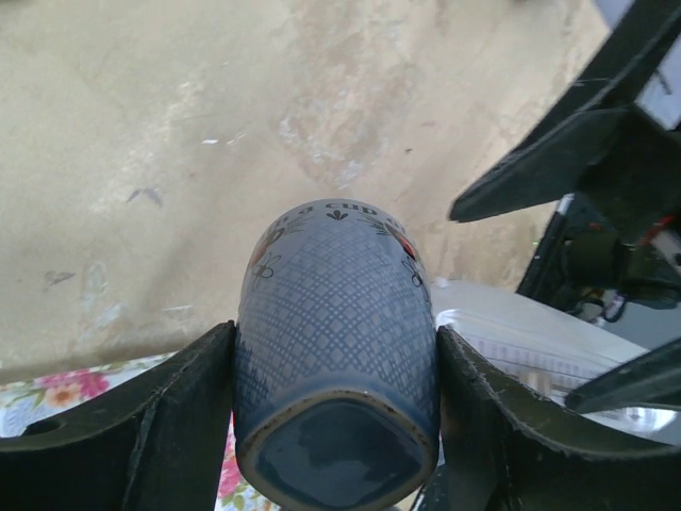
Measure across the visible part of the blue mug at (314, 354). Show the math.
Physical size ≈ 5.4 cm
Edges: (234, 356), (435, 352)
Size in pixels = √((435 − 234)² + (356 − 352)²) = 201 px
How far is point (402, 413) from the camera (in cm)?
10.5
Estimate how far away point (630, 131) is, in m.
0.20
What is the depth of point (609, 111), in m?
0.19
